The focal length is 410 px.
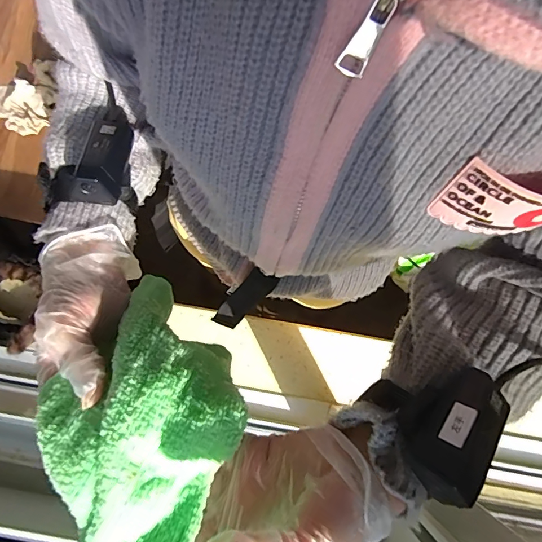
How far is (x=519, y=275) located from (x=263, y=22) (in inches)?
9.21

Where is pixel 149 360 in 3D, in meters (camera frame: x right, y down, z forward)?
(-0.075, 0.054, 0.257)

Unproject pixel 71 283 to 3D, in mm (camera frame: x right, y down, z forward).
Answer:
(-136, 8, 276)

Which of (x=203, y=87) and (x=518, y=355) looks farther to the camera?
(x=518, y=355)

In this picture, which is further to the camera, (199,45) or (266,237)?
(266,237)

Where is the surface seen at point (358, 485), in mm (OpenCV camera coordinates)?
(49, 119, 246)

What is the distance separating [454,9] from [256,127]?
10.5 centimetres

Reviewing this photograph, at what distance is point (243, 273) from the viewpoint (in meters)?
0.445

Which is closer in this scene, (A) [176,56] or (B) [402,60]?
(B) [402,60]

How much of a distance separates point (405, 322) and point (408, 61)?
0.210 m

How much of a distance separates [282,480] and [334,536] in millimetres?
46

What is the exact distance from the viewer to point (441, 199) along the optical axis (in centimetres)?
21.3

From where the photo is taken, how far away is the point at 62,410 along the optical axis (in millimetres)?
248

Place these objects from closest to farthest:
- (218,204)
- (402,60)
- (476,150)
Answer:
(402,60), (476,150), (218,204)

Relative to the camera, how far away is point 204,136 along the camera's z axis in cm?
23.3

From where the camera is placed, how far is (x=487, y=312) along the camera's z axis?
304 millimetres

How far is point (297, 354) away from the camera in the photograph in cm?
79.7

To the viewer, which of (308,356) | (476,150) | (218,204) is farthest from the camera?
(308,356)

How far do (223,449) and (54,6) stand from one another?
31.0cm

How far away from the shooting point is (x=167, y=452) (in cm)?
24.1

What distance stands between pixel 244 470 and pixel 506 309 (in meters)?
0.209

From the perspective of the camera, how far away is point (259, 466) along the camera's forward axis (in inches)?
10.67

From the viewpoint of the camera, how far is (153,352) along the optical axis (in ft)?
0.859
